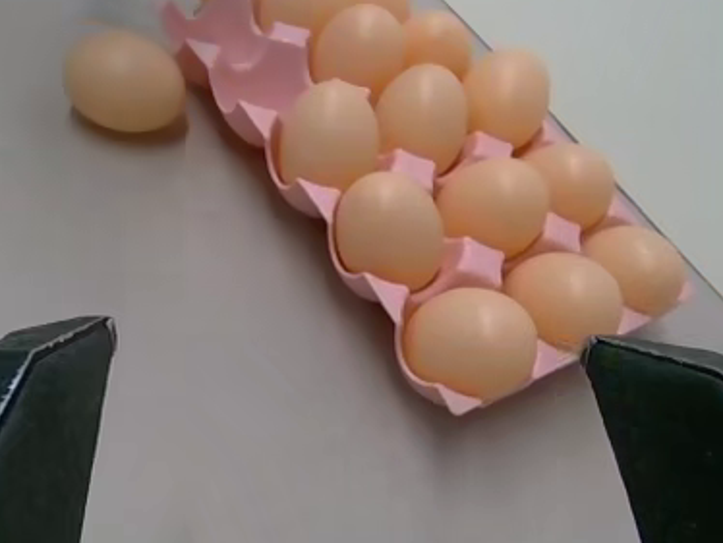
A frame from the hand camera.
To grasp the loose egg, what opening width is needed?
2 inches
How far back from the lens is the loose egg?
12 inches
